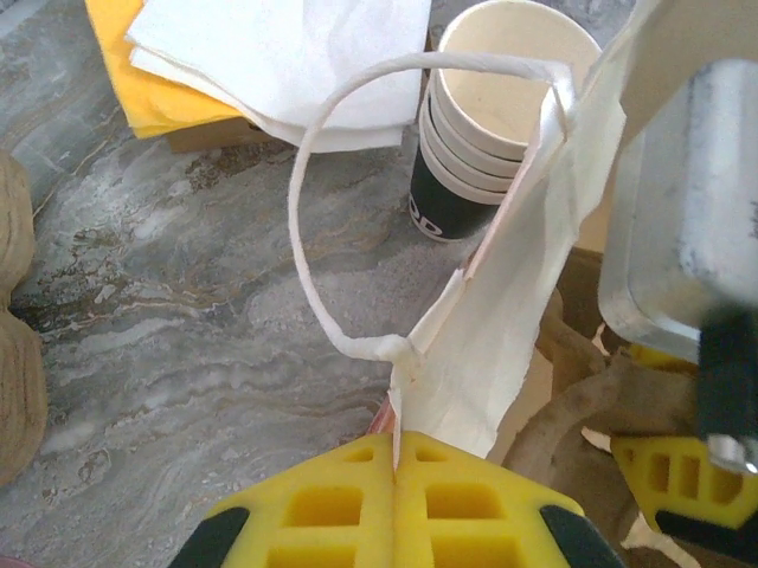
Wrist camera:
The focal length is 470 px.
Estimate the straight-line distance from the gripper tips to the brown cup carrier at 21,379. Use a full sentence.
From the fingertips, the distance to the brown cup carrier at 21,379 comes to 9.9 inches.
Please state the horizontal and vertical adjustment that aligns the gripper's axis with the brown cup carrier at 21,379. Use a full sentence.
It's 7.8 inches left and 3.2 inches down in the gripper's frame.
